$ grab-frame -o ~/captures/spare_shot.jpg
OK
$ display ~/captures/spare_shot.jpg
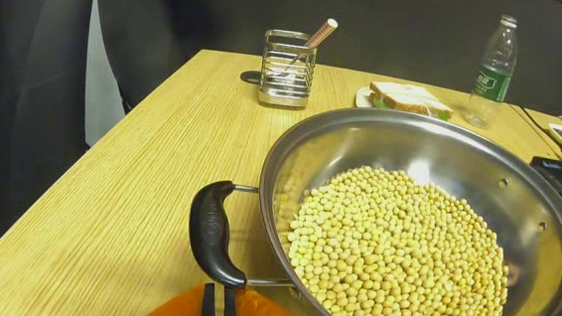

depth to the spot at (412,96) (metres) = 0.457
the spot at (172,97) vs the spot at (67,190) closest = spot at (67,190)
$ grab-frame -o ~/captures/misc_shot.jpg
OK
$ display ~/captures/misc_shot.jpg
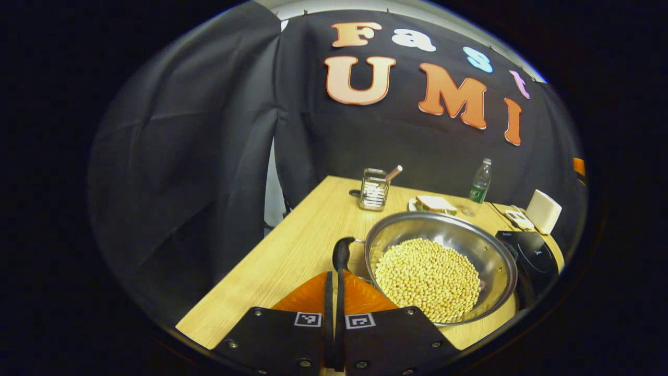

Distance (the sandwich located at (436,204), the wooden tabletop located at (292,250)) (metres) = 0.405
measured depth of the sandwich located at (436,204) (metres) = 0.414
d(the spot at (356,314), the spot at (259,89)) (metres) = 0.810
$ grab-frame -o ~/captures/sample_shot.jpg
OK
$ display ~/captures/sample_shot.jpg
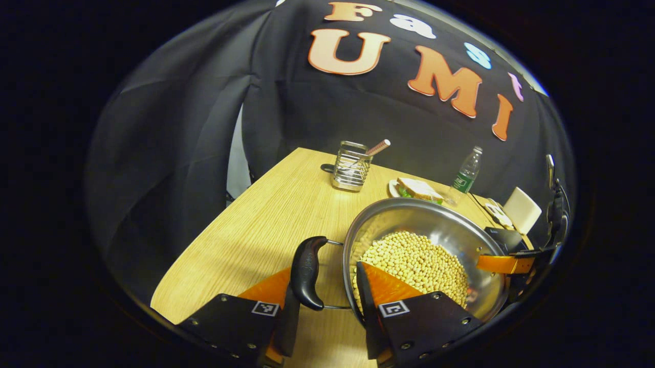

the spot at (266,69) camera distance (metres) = 0.468
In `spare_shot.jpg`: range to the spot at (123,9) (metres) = 0.613
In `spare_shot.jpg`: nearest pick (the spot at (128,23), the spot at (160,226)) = spot at (160,226)
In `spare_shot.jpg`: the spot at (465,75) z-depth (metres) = 0.666
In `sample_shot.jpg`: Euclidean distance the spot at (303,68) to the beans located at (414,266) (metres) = 0.769
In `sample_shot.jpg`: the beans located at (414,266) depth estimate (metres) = 0.188
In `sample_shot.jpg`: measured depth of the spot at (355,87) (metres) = 0.499
